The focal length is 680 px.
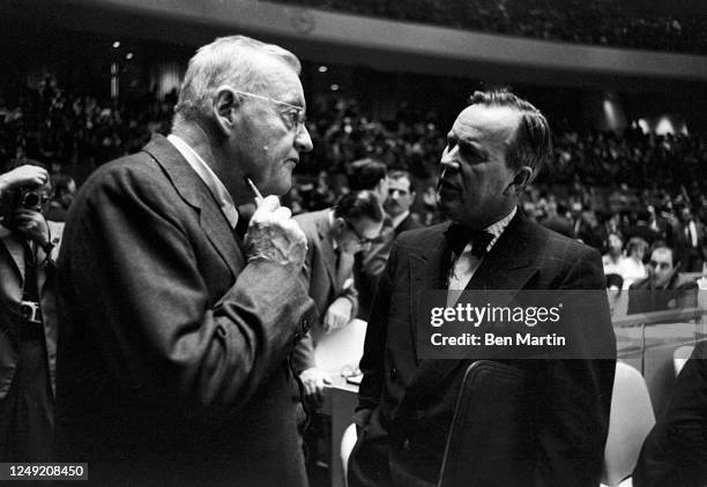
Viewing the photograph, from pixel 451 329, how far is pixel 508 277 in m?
0.18

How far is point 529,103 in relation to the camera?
159cm

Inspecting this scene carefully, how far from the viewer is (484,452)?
4.66 feet

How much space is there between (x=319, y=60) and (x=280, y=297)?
1.10 meters

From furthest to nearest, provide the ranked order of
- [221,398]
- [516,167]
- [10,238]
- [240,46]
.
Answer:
[10,238]
[516,167]
[240,46]
[221,398]

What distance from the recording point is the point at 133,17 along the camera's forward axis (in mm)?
1907

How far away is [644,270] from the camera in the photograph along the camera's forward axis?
5.84 ft

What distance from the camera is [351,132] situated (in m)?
2.07

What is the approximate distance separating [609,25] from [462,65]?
1.40 ft

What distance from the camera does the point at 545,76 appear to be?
1796 millimetres

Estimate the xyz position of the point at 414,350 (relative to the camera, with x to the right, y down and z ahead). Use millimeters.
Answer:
(130, 228, 1455)

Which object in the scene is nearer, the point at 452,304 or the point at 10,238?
the point at 452,304

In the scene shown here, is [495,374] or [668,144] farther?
[668,144]

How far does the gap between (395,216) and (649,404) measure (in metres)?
0.90

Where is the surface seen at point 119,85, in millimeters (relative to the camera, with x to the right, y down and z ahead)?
(-691, -466, 2010)

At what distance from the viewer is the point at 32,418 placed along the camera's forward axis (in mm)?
2090

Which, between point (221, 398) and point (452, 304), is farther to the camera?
point (452, 304)

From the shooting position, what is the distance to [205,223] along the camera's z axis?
998 millimetres

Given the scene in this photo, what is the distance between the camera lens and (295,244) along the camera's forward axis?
101 cm

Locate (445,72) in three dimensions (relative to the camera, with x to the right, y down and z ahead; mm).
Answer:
(242, -452, 1795)

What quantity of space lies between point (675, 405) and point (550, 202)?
591mm

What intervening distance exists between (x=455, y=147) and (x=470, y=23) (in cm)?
62

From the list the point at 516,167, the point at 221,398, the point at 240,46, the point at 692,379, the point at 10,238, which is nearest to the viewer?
the point at 221,398
